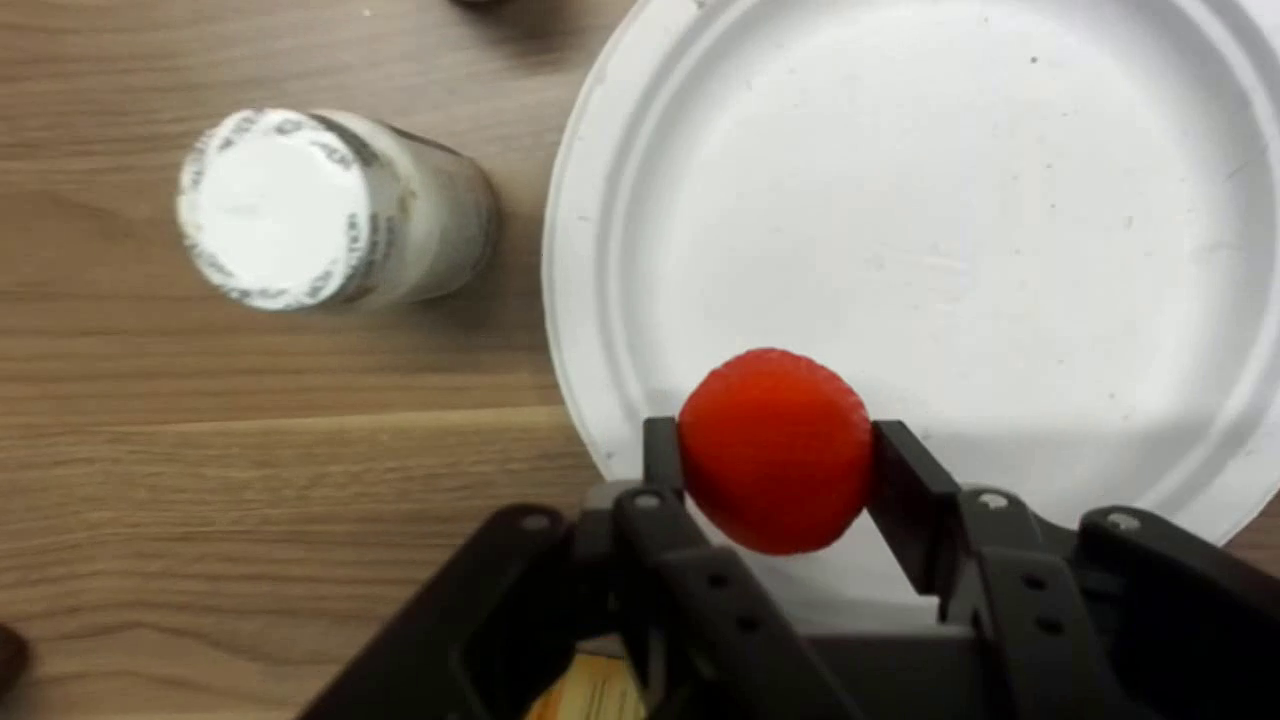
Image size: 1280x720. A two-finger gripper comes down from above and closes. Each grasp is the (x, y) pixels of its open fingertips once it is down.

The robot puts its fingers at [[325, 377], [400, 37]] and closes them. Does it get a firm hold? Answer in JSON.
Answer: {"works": true}

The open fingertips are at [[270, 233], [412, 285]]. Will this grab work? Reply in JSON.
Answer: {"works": false, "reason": "too_narrow"}

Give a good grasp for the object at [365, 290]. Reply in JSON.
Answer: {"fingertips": [[354, 68], [358, 352]]}

